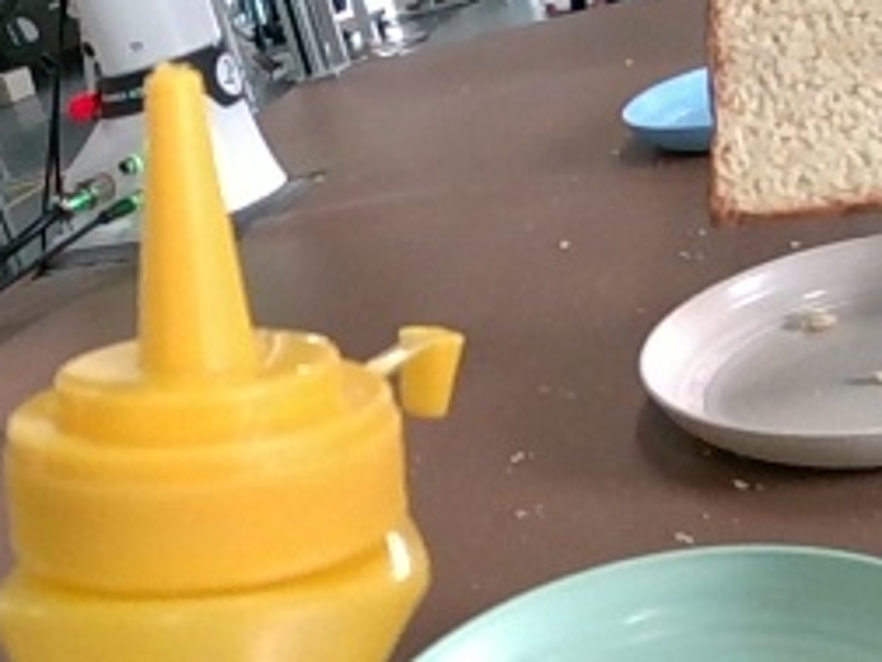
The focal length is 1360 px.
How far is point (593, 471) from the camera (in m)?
0.559
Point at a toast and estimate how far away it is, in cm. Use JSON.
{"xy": [852, 47], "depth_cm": 50.6}
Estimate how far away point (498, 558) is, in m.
0.516
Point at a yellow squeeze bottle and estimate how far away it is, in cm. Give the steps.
Pixel: (211, 590)
Edges: (13, 528), (390, 647)
Size in the image = sqrt((390 - 13)^2 + (647 - 528)^2) = 395 px
Actual size: about 3.5 cm
Depth = focal length * actual size / size in the image = 1360 * 3.5 / 395 = 12.1 cm
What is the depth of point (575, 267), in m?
0.808
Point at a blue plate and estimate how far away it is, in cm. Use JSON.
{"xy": [670, 113], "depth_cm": 101.8}
